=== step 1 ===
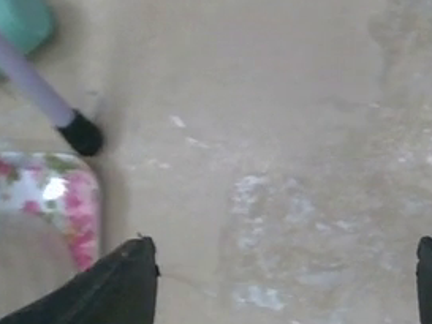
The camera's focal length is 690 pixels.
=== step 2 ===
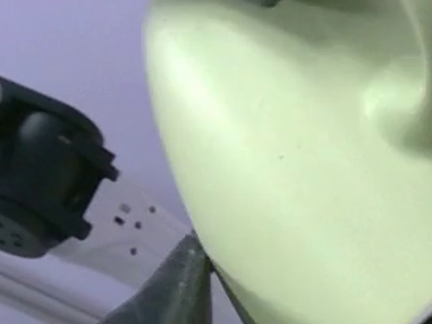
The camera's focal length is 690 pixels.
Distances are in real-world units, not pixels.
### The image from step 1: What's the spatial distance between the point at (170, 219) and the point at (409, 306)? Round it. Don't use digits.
six inches

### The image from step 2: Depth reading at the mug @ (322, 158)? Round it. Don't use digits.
four inches

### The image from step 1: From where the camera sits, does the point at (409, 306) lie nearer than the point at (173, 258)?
yes

